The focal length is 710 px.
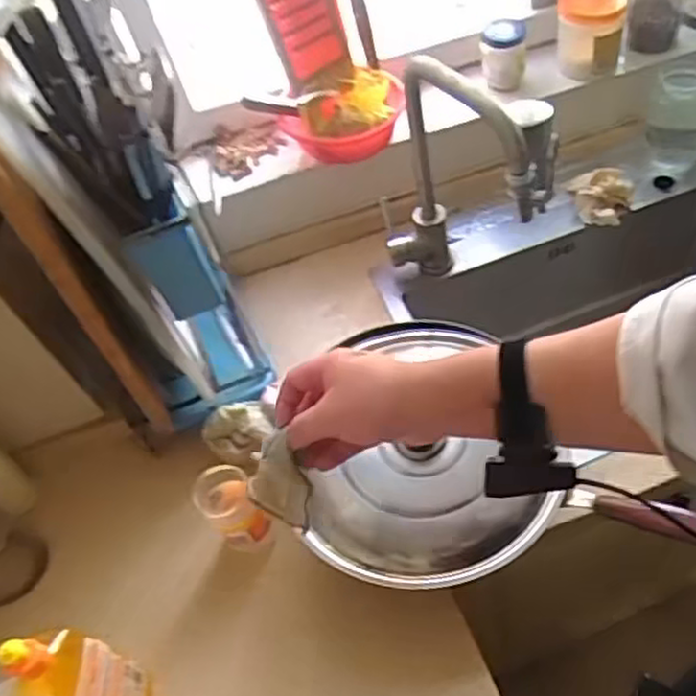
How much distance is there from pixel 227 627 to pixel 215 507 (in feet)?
0.447

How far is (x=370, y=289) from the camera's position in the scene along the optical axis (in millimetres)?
1171

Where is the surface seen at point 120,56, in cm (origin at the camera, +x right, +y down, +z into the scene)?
(-22.8, -29.9, 88.9)

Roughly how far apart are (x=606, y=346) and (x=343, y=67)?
2.405 feet

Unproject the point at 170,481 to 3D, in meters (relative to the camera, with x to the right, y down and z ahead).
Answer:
(-0.235, 0.192, 1.027)

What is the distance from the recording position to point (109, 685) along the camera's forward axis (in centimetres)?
69.5

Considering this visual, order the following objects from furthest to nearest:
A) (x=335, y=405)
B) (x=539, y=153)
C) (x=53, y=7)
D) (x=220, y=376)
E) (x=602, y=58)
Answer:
(x=602, y=58)
(x=220, y=376)
(x=539, y=153)
(x=53, y=7)
(x=335, y=405)

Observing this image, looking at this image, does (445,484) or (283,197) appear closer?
(445,484)

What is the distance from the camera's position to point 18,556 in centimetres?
93.9

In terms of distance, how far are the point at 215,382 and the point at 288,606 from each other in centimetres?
29.2

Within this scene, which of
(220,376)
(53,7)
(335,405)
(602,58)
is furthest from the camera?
(602,58)

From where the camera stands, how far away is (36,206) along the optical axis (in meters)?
0.697

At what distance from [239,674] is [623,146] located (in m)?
1.035

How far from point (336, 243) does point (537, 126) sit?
441 millimetres

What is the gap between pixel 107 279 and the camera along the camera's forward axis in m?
0.775

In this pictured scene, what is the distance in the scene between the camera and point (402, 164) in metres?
1.152

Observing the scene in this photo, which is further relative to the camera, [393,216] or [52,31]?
[393,216]

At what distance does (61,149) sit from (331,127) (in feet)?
1.479

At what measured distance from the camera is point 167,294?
0.832 metres

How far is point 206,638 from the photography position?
79.2cm

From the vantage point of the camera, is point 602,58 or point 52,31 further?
point 602,58

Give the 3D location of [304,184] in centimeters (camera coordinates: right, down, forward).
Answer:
(-5.1, -22.9, 113.8)

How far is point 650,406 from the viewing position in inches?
16.23
